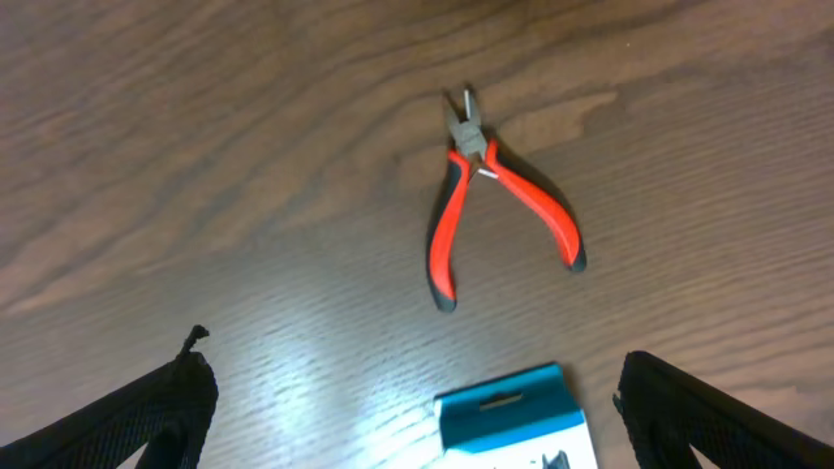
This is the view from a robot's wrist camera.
relative position of the red pliers wrt fingertips in gripper coords
Use mm. Answer: 29 millimeters right, 23 millimeters up and 132 millimeters forward.
